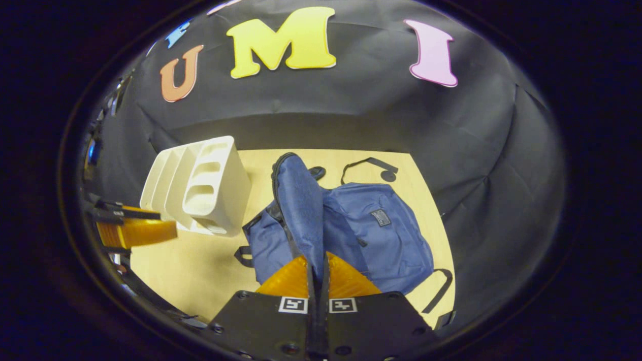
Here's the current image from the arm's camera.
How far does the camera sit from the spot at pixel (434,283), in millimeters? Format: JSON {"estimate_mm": 290}
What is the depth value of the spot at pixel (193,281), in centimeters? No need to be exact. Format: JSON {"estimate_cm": 29}
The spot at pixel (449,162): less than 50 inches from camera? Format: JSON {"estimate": true}
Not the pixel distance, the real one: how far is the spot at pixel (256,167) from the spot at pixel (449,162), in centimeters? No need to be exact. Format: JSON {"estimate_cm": 80}
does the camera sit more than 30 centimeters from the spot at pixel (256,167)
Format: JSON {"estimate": true}
